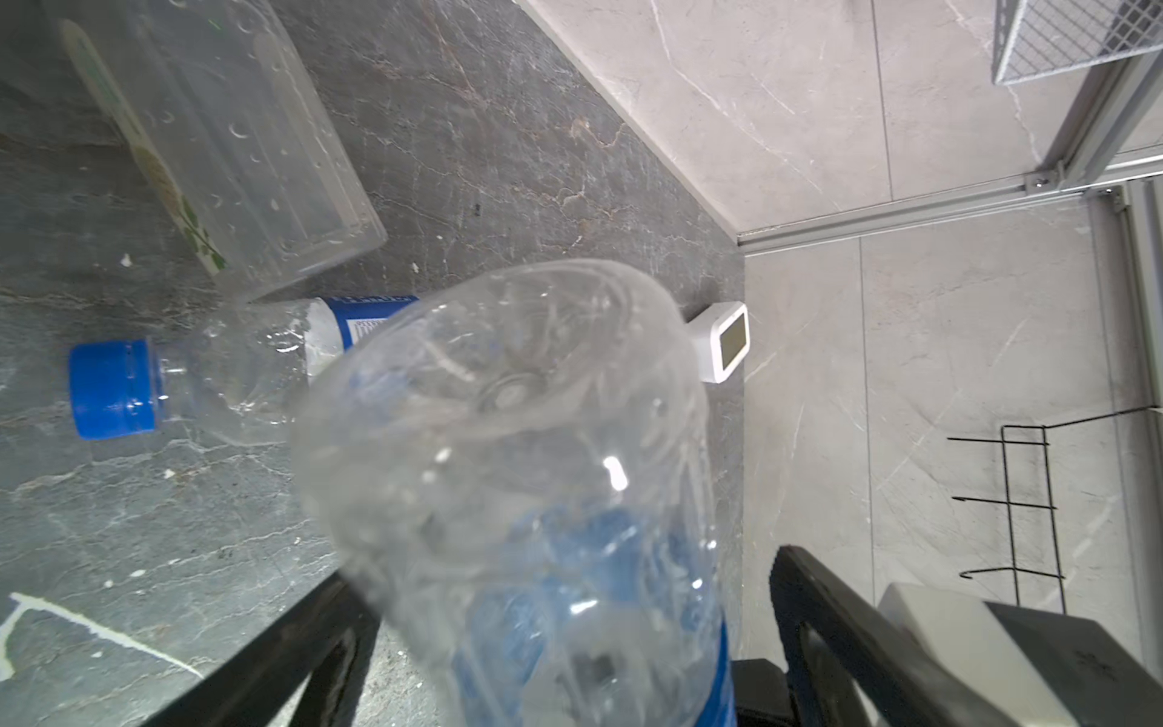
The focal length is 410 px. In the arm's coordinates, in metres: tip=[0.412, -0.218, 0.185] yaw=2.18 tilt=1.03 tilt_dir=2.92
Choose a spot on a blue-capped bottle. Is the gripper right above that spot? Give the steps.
Blue-capped bottle: at (228, 380)
Where the gripper would land: (309, 492)
Gap right in the image ≈ -0.036 m
Gap up in the image ≈ 0.050 m
Image right, in the arm's axes = (cos(yaw), sin(yaw)) = (cos(2.18), sin(2.18)) = (-0.572, 0.820)
Image up, in the arm's axes = (-sin(yaw), cos(yaw)) = (-0.820, -0.572)
Move = gap right × image right + gap up × image up = -0.036 × (-0.572, 0.820) + 0.050 × (-0.820, -0.572) = (-0.020, -0.058) m
Goal = tip + move = (0.412, -0.218) + (-0.020, -0.058) = (0.392, -0.276) m
Distance to move = √((-0.020)² + (-0.058)²) = 0.061 m
Lined up (within 0.02 m)? 0.061 ≥ 0.02, so no
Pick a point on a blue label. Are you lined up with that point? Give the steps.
Blue label: at (361, 311)
Where the gripper would land: (309, 492)
Gap right in the image ≈ -0.004 m
Gap up in the image ≈ 0.076 m
Image right, in the arm's axes = (cos(yaw), sin(yaw)) = (cos(2.18), sin(2.18)) = (-0.572, 0.820)
Image up, in the arm's axes = (-sin(yaw), cos(yaw)) = (-0.820, -0.572)
Move = gap right × image right + gap up × image up = -0.004 × (-0.572, 0.820) + 0.076 × (-0.820, -0.572) = (-0.060, -0.047) m
Goal = tip + move = (0.412, -0.218) + (-0.060, -0.047) = (0.352, -0.265) m
Distance to move = √((-0.060)² + (-0.047)²) = 0.076 m
Lined up (within 0.02 m)? 0.076 ≥ 0.02, so no
